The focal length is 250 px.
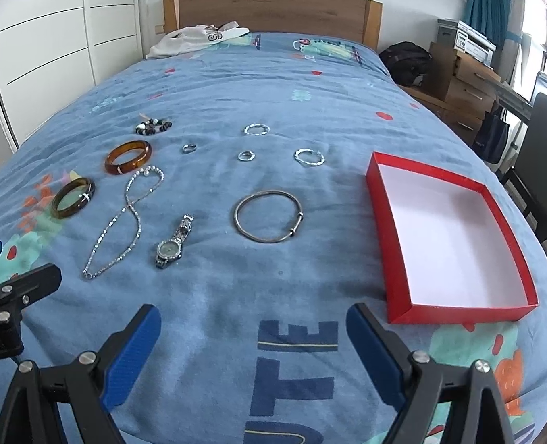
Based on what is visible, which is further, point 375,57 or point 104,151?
point 375,57

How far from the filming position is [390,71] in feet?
4.210

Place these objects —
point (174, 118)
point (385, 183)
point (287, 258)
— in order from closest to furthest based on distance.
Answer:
point (287, 258), point (385, 183), point (174, 118)

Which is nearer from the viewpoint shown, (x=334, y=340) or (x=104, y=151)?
(x=334, y=340)

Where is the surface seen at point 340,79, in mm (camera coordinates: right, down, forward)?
(235, -486, 721)

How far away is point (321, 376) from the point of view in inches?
5.83

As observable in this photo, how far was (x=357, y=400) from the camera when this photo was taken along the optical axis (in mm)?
137

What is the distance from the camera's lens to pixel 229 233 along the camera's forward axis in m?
0.229

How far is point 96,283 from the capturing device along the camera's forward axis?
181 mm

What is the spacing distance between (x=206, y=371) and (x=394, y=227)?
0.626 ft

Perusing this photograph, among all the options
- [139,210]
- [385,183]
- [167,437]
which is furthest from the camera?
[385,183]

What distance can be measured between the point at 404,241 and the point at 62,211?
0.412 meters

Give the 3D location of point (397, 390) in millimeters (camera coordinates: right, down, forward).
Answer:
(41, 53, 59)

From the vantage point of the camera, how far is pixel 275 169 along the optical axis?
29.7 centimetres

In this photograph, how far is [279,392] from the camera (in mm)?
141

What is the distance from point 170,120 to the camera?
1.297 ft

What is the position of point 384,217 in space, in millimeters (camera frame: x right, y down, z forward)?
(109, -5, 226)

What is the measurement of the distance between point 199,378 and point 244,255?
0.111 metres

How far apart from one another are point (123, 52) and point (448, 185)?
2.013 m

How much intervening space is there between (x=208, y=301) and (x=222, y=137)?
0.253 metres

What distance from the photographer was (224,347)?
0.160 m

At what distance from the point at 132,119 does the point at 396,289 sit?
0.510 m

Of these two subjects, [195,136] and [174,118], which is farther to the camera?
[174,118]
